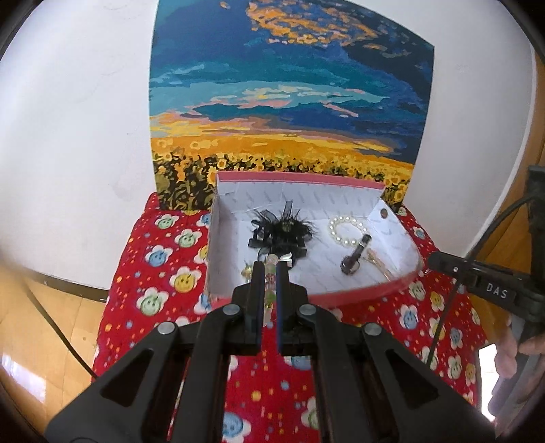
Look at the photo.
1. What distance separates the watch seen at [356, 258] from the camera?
About 23.3 cm.
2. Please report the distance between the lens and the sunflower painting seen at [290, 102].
About 27.0 cm.
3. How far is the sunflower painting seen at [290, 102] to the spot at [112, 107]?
About 31.6 cm.
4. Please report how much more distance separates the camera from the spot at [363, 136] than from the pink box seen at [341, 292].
About 11.2 cm.
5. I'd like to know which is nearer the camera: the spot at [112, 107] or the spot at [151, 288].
The spot at [151, 288].
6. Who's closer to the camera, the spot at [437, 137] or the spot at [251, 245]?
The spot at [251, 245].
